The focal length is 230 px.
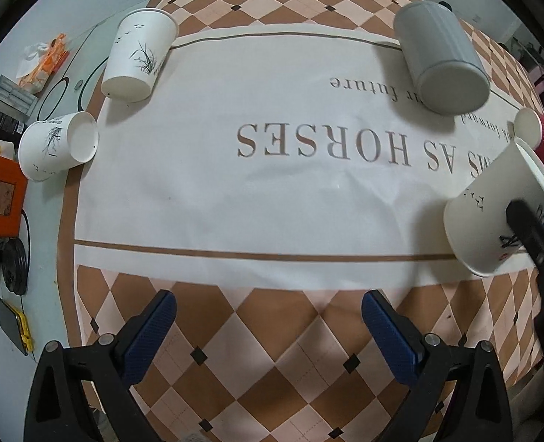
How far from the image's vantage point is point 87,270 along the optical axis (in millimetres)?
150

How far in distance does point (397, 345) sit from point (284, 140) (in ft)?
0.455

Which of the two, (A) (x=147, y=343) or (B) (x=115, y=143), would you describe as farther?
(B) (x=115, y=143)

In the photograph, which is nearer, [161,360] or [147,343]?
[147,343]

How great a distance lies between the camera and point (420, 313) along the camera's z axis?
13.2cm

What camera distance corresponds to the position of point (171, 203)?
0.495 ft

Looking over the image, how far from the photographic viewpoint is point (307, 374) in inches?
5.22

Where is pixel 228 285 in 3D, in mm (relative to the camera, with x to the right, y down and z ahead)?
(-28, 42, 143)

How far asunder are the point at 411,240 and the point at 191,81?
0.712 feet

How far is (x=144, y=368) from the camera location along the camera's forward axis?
66mm

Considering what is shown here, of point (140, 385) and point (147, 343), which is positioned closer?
point (147, 343)

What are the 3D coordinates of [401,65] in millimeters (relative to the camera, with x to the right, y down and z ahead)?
(126, -150, 154)

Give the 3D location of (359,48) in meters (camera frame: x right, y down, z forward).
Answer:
(0.084, -0.165, 0.158)

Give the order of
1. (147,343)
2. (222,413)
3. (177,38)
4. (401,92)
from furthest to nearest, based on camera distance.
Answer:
1. (177,38)
2. (401,92)
3. (222,413)
4. (147,343)

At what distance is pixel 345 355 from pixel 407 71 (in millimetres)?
250

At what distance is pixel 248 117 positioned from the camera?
0.154 metres

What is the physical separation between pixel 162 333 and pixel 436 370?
0.113 m

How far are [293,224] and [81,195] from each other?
0.198 meters

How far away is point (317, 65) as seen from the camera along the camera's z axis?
15.7cm

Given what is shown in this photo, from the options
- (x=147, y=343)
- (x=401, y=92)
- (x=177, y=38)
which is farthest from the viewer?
(x=177, y=38)

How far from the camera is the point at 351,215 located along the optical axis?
143mm

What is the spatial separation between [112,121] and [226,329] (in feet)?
0.698

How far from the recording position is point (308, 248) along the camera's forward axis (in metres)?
0.142
